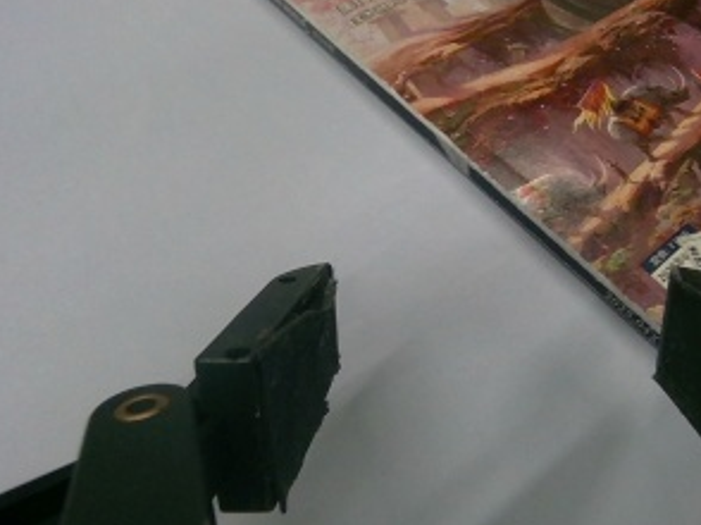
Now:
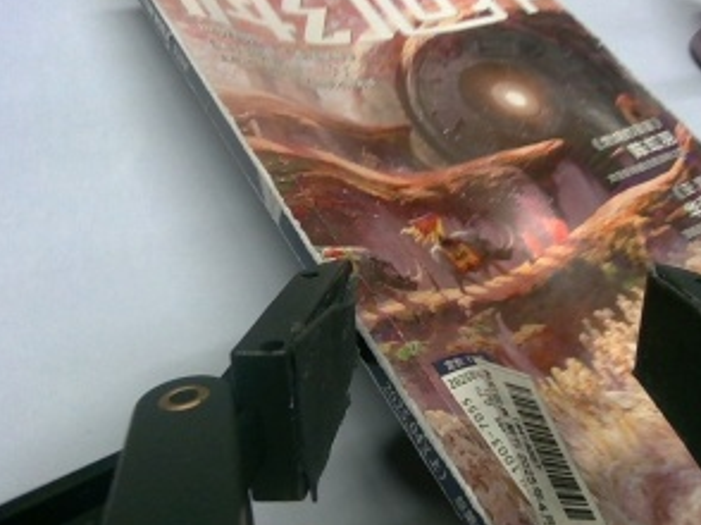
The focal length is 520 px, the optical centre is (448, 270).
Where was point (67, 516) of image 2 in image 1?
on the gripper
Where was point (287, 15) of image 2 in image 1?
out of view
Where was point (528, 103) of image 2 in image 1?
out of view
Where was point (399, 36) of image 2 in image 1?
out of view
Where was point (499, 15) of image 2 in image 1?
out of view
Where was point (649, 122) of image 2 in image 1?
out of view
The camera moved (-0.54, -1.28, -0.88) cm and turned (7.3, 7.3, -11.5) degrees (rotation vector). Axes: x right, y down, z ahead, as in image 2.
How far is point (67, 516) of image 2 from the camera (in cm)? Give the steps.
In image 1: it moves with the camera, so can't triangulate
Estimated depth ~ 5.9 cm
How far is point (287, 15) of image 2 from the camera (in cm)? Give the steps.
In image 1: out of view, so can't triangulate
Estimated depth ~ 19.8 cm
